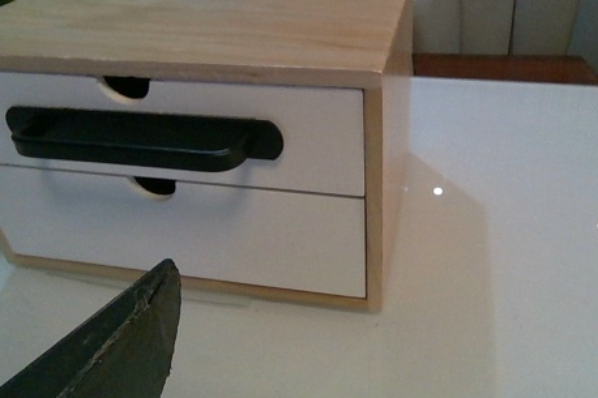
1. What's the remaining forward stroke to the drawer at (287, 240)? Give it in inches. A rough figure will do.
About 9in
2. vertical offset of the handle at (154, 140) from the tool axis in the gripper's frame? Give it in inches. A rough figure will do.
3in down
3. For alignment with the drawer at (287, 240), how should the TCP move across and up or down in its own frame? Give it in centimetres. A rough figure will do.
6cm left; 18cm down
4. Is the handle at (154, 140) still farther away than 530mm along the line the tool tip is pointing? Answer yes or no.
No
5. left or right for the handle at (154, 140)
Left
